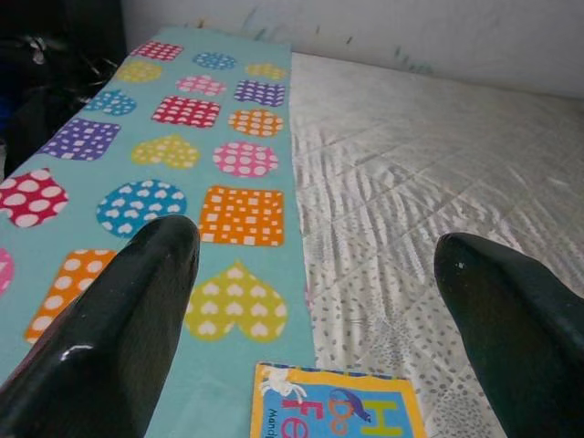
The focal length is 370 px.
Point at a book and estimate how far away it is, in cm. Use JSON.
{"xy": [338, 405], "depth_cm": 38.3}
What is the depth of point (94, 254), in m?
0.49
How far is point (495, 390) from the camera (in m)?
0.08
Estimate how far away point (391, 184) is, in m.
0.74
